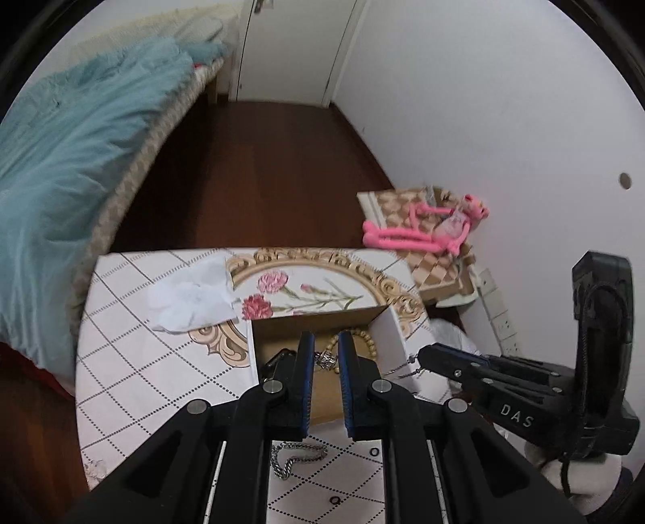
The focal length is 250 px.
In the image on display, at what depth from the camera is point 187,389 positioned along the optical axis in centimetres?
24.9

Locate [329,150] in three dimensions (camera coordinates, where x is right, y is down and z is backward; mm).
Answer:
(39, -825, -1510)

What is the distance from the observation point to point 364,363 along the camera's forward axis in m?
0.10

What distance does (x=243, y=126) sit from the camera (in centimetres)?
144.4

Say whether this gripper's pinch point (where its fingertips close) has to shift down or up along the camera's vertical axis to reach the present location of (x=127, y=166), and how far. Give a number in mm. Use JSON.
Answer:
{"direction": "up", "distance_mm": 283}

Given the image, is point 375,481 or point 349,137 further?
point 349,137

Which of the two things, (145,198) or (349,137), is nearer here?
(145,198)

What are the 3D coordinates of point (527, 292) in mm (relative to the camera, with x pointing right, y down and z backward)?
(659, 59, -600)

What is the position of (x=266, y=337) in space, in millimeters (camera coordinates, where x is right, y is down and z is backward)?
(-74, 81, -303)

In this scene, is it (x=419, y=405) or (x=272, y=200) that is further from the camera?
(x=272, y=200)

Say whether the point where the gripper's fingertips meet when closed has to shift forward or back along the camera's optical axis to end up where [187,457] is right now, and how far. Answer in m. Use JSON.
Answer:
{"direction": "back", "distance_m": 0.088}

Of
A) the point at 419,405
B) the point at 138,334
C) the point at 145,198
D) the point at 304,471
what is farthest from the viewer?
the point at 145,198

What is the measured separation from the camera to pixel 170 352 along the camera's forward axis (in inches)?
10.48

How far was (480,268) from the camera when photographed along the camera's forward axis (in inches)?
31.20

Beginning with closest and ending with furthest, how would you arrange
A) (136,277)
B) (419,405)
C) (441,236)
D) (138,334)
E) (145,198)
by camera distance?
(419,405) → (138,334) → (136,277) → (441,236) → (145,198)

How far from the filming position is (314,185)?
124.4 cm

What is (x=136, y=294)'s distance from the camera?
0.948ft

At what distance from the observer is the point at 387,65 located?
1.10 meters

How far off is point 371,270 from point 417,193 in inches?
26.87

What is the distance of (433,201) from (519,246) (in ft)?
1.34

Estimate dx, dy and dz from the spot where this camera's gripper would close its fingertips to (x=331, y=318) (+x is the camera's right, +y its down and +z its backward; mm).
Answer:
(10, 19, -168)

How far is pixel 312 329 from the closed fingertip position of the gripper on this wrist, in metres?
0.19

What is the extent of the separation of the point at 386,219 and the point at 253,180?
700 millimetres

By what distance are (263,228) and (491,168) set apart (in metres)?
0.93

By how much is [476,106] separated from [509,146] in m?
0.23

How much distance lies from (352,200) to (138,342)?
117.8cm

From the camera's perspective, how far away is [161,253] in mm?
336
